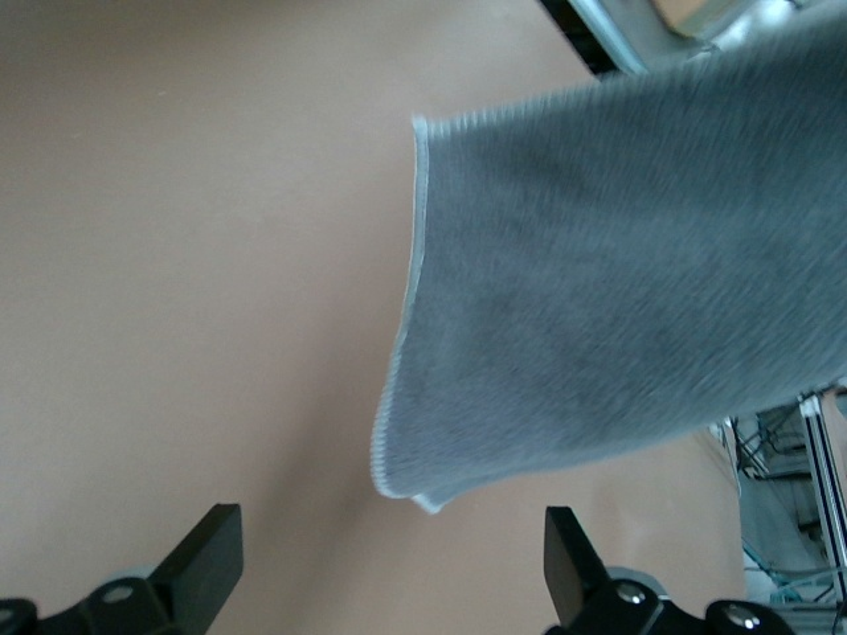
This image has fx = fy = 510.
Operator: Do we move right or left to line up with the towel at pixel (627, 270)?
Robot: right
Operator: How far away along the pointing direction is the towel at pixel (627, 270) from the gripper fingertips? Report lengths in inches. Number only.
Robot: 2.2
